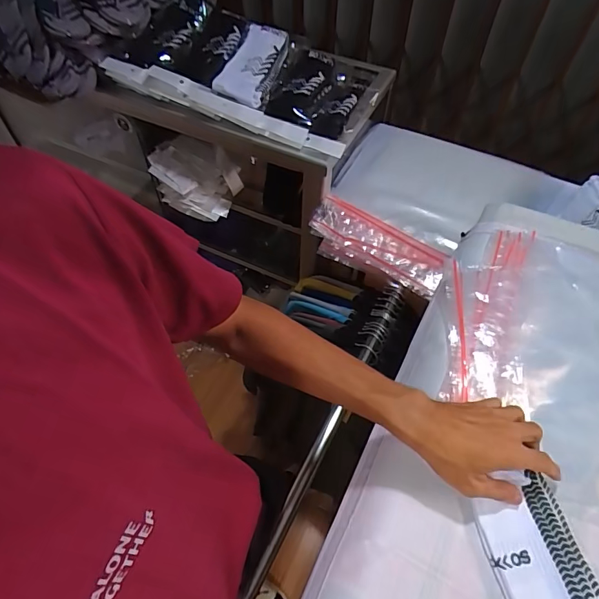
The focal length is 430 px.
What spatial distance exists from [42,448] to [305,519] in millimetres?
1309

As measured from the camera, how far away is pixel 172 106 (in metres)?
0.826

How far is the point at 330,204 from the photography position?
81.2 centimetres

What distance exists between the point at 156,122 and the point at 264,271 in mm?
471

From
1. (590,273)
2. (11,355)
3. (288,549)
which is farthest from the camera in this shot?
(288,549)

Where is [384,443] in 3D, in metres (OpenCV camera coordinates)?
(0.102, 0.173, 0.509)

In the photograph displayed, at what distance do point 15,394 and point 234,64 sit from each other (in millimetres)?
773

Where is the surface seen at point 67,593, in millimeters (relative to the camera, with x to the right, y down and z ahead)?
(-107, 136, 197)

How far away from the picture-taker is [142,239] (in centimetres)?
29.0

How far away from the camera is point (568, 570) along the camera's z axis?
0.411 m

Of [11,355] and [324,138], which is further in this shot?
[324,138]

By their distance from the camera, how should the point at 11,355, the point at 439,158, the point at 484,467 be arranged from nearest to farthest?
the point at 11,355 < the point at 484,467 < the point at 439,158

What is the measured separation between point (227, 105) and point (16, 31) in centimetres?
39.0

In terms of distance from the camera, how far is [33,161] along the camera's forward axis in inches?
9.06

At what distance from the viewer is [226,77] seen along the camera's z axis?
2.572 ft

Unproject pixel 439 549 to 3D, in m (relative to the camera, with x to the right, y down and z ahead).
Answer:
(0.138, 0.246, 0.419)

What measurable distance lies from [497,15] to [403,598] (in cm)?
171.3

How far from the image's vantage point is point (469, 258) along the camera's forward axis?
0.630 meters

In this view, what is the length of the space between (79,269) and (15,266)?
3.4cm

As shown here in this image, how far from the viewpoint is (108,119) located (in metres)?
0.914

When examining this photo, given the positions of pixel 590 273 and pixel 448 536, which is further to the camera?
pixel 590 273

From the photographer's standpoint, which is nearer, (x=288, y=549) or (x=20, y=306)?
(x=20, y=306)

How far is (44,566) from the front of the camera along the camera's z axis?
7.17 inches
